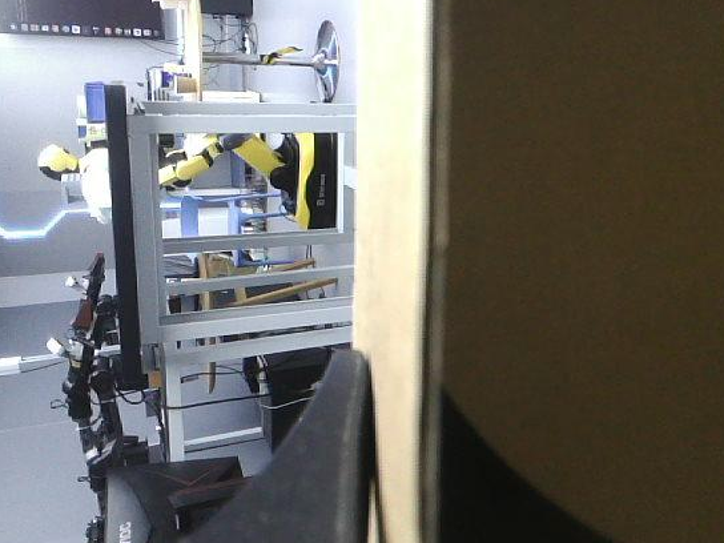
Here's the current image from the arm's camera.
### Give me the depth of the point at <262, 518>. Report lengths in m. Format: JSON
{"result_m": 0.070}

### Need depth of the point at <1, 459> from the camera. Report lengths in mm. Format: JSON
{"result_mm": 3579}

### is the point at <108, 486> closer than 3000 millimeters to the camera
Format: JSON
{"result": true}

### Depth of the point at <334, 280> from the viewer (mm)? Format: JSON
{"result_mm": 3072}

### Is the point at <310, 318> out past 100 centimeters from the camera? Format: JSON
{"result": true}

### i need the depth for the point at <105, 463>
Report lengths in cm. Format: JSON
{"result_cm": 195.4}

